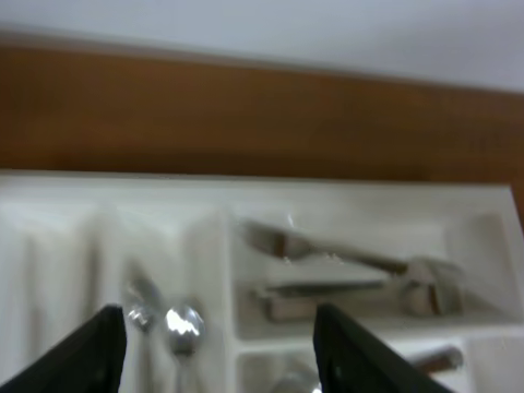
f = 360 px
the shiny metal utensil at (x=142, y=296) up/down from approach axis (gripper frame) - down: 0.115 m
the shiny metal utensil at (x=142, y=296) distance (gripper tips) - 0.190 m
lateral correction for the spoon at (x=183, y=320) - left
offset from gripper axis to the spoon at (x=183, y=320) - left: 0.030 m; down: 0.136 m
